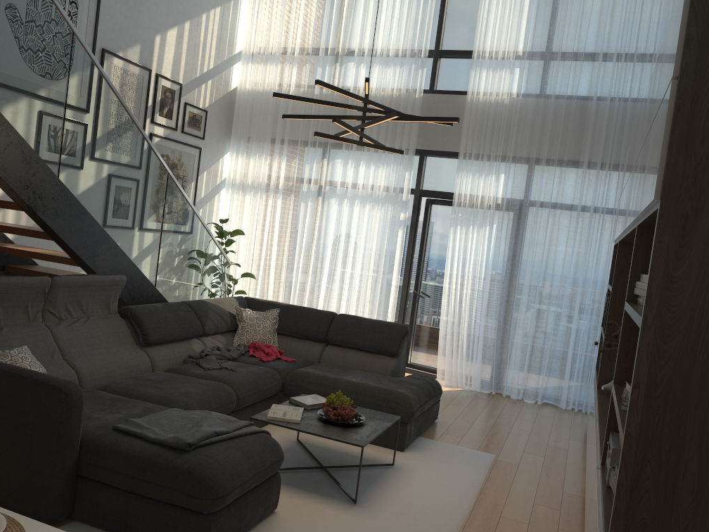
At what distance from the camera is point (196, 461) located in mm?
2673

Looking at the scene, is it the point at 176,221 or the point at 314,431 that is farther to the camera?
the point at 176,221

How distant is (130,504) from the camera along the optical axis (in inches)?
107

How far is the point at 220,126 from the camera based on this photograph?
7.42 metres

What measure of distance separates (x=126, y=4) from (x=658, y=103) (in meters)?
5.00

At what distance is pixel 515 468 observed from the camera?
4322mm

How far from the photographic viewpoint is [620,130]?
6.05 meters

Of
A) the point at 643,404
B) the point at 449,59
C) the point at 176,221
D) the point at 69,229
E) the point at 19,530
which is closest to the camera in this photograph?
the point at 19,530

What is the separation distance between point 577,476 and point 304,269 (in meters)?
3.85

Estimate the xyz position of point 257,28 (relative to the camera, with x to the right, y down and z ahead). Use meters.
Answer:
(-1.14, -2.81, 7.39)

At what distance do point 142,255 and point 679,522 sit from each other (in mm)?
3911

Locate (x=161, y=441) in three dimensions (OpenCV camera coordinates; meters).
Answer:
(-0.86, 0.78, 2.78)

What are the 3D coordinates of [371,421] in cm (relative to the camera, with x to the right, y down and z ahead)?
(11, 95, 382)

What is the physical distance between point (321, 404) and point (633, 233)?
213 cm

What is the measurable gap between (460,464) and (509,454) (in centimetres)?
58

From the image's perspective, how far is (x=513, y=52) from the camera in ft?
20.7

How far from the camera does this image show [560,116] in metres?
6.19

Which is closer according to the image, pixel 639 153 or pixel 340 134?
pixel 639 153

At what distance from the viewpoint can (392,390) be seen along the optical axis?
4390 millimetres

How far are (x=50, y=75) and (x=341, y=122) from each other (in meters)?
1.82

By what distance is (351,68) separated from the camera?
23.5ft

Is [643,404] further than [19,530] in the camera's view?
Yes

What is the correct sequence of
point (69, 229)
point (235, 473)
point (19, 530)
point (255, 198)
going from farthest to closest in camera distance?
point (255, 198)
point (69, 229)
point (235, 473)
point (19, 530)
